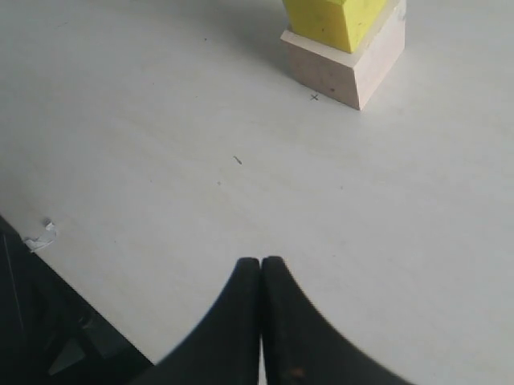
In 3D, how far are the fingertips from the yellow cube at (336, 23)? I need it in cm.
That's about 25.4 centimeters.
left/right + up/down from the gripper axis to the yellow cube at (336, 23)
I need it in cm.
Move the gripper 6.4 centimeters right and 7.8 centimeters up.
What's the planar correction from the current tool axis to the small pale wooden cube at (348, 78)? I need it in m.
You'd move 0.085 meters right and 0.033 meters up.
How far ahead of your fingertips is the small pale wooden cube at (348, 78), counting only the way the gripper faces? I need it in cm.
That'd be 26.4 centimeters.
